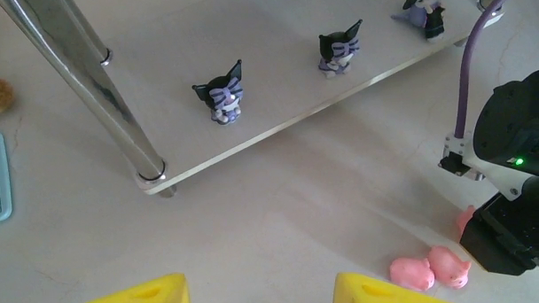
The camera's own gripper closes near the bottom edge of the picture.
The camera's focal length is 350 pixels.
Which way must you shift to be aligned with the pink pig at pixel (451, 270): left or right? Right, as far as I can tell.
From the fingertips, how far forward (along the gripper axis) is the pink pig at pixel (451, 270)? About 20 cm.
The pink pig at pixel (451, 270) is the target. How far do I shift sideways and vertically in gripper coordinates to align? You'd move 20 cm right and 18 cm down.
